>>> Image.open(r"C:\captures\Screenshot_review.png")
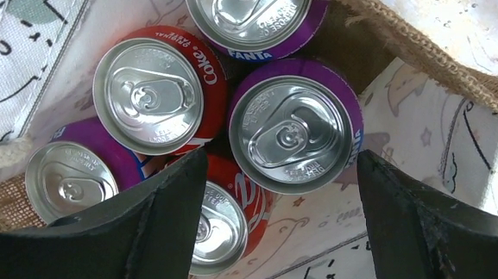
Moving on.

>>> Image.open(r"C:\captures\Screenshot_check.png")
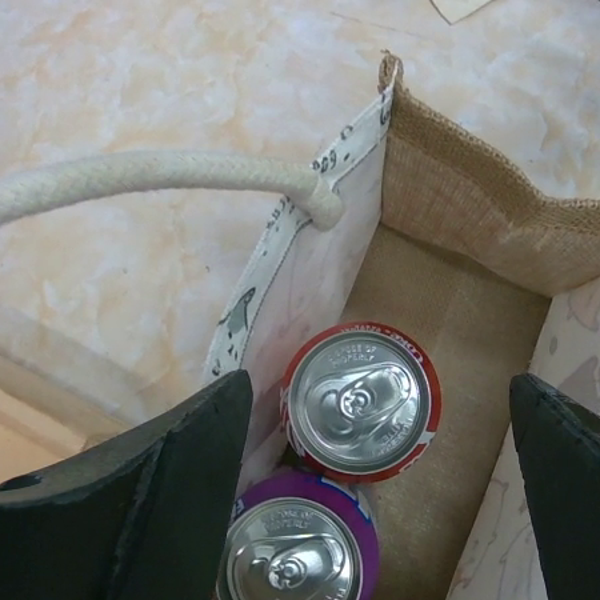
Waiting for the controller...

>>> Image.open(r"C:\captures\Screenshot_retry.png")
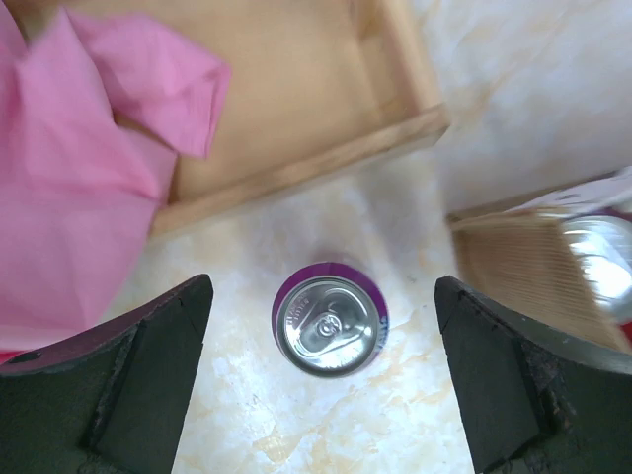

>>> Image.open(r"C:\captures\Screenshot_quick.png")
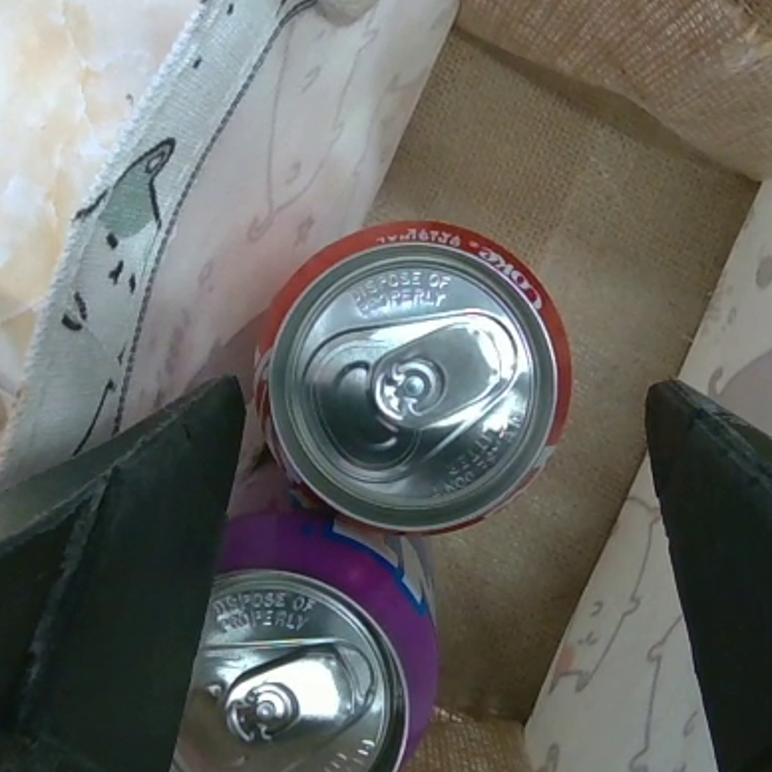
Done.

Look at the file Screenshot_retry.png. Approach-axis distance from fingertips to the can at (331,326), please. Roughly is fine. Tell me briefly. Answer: 1 cm or so.
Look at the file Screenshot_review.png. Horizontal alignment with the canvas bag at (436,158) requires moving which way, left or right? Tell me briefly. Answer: Going by the photo, right.
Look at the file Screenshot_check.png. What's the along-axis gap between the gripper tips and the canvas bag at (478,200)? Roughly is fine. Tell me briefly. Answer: 9 cm along the approach axis.
